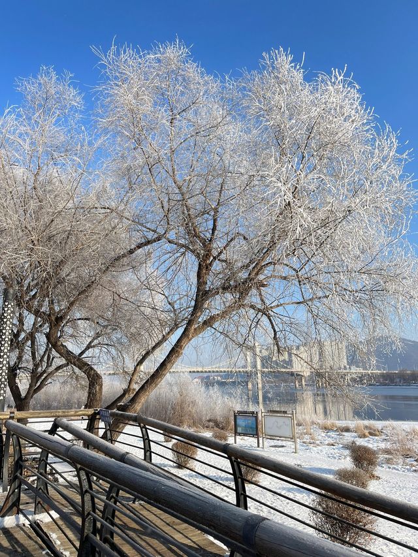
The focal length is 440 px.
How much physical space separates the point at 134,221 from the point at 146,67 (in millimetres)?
2397

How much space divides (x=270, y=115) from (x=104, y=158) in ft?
9.18

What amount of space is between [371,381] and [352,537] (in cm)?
273

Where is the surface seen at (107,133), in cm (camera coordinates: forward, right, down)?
(705, -161, -230)

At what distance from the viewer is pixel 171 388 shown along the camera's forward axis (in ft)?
87.7

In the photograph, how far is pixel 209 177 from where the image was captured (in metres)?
6.80

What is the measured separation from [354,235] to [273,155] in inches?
56.1

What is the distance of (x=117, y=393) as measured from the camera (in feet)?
88.1

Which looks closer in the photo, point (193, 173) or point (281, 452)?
point (193, 173)

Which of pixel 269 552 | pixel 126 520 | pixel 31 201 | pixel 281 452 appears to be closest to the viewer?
pixel 269 552

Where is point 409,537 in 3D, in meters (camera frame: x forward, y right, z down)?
(7.65, 3.45, 4.46)

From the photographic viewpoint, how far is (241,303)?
6766mm

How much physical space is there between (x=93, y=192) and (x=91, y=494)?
524 centimetres

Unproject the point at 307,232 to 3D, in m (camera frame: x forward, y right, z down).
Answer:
(5.24, 1.16, -0.54)

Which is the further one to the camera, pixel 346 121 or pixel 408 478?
pixel 408 478

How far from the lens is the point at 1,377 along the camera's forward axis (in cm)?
771

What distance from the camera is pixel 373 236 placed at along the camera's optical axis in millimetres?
6055

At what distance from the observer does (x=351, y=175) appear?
5.82m

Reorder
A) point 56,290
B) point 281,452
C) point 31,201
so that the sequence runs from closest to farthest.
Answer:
1. point 31,201
2. point 56,290
3. point 281,452

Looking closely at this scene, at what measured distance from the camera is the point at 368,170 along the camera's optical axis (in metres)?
5.86

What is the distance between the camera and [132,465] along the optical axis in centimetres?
235

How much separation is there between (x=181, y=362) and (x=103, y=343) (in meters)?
2.70
